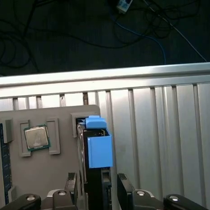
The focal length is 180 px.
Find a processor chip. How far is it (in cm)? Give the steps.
Location: (36, 136)
Endpoints: (25, 140), (48, 135)
Span in pixels = sqrt((48 - 25)^2 + (140 - 135)^2) = 24 px
True span: about 3.7 cm
Distance from the camera = focal length * true span / span in pixels = 180 * 3.7 / 24 = 27.8 cm
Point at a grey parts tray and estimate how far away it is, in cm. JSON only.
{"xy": [55, 176], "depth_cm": 29.9}
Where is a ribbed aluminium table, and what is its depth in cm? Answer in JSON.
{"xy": [167, 136], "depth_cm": 31.7}
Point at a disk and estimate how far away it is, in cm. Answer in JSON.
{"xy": [97, 147], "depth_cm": 15.0}
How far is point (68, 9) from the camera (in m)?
1.122
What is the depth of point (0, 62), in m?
1.113
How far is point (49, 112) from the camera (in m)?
0.299
